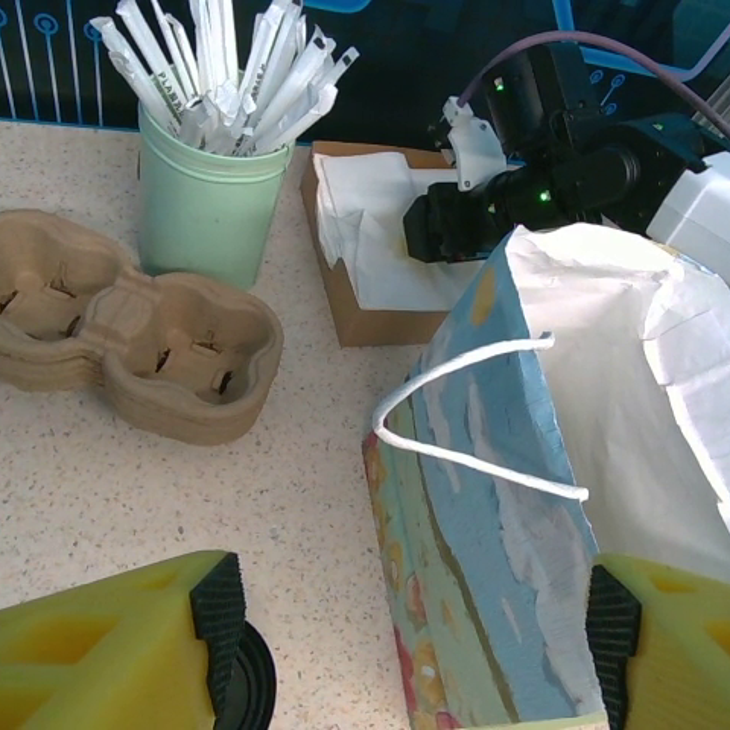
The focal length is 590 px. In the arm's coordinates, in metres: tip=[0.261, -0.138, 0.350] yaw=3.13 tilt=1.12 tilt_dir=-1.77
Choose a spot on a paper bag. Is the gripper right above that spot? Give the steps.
Paper bag: pixel (495, 504)
Spot straight below the gripper: (202, 721)
Error right in the picture ≈ 0.096 m
Error up in the picture ≈ 0.079 m
Picture right, in the arm's axes = (cos(yaw), sin(yaw)) = (cos(3.13), sin(3.13)) = (-1.000, 0.012)
Picture up, in the arm's axes = (-sin(yaw), cos(yaw)) = (-0.012, -1.000)
Move = error right × picture right + error up × picture up = 0.096 × (-1.000, 0.012) + 0.079 × (-0.012, -1.000) = (-0.097, -0.078) m
Goal = tip + move = (0.261, -0.138) + (-0.097, -0.078) = (0.164, -0.216) m
Distance to move = √((-0.097)² + (-0.078)²) = 0.124 m
Lined up (within 0.02 m)? 0.124 ≥ 0.02, so no
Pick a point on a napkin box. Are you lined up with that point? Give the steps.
Napkin box: pixel (374, 318)
Spot straight below the gripper: (202, 721)
Error right in the picture ≈ 0.079 m
Error up in the picture ≈ 0.299 m
Picture right, in the arm's axes = (cos(yaw), sin(yaw)) = (cos(3.13), sin(3.13)) = (-1.000, 0.012)
Picture up, in the arm's axes = (-sin(yaw), cos(yaw)) = (-0.012, -1.000)
Move = error right × picture right + error up × picture up = 0.079 × (-1.000, 0.012) + 0.299 × (-0.012, -1.000) = (-0.083, -0.298) m
Goal = tip + move = (0.261, -0.138) + (-0.083, -0.298) = (0.178, -0.436) m
Distance to move = √((-0.083)² + (-0.298)²) = 0.309 m
Lined up (within 0.02 m)? 0.309 ≥ 0.02, so no
